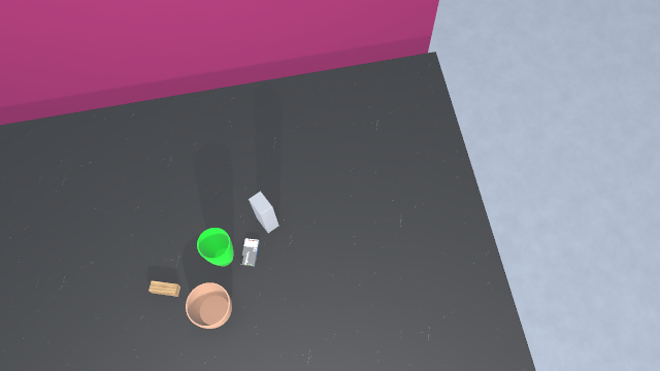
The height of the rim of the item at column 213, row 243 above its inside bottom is 99 millimetres.
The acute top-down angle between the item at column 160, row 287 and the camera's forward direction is 78°.
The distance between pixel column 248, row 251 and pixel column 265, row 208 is 135 millimetres.
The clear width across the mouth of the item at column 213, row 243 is 62 millimetres.
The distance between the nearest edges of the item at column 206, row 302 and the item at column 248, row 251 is 73 millimetres.
